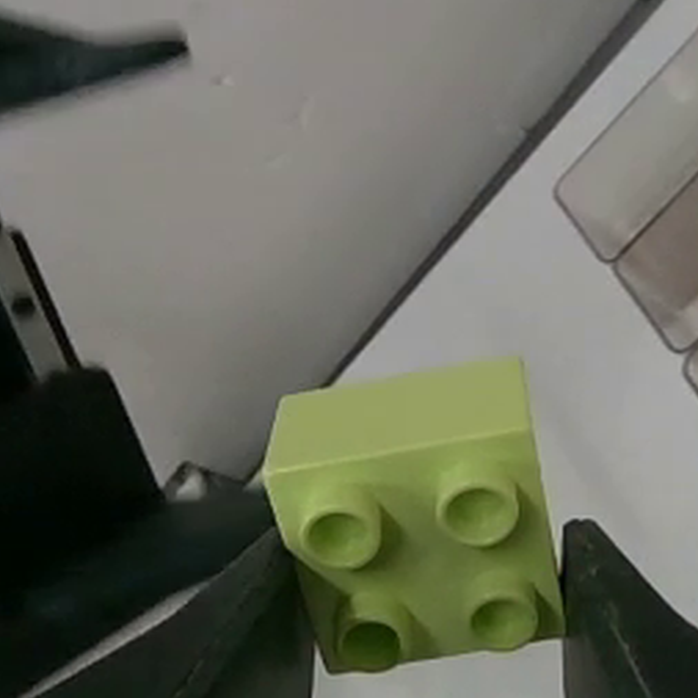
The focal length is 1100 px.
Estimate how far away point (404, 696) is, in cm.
61.8
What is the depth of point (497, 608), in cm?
13.6
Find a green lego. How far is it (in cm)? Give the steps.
Position in the image: (404, 478)
Edge pixels: (386, 380), (432, 655)
Apparent span = √((432 - 386)² + (655 - 380)²) = 279 px
Physical span ≈ 3.5 cm
Depth = focal length · physical span / apparent span = 1100 · 3.5 / 279 = 13.8 cm
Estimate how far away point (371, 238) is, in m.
0.827
